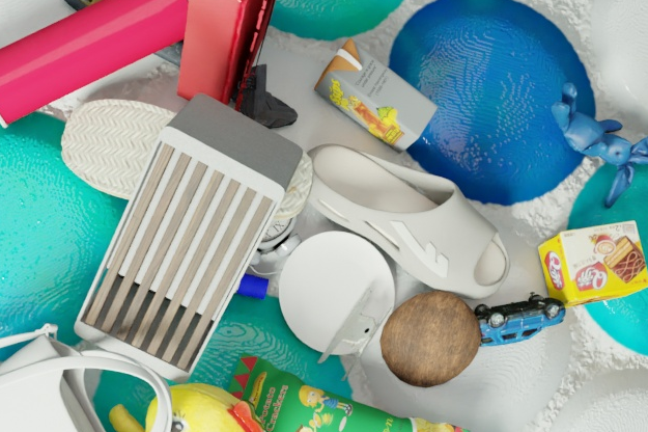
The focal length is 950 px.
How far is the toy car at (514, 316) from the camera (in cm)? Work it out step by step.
Edges: (479, 327), (566, 309)
Actual size: about 10.2 cm
Size in the image = sqrt((566 - 479)^2 + (327 - 309)^2) = 89 px
Distance from the camera = focal length * actual size / size in the image = 950 * 10.2 / 89 = 108.9 cm
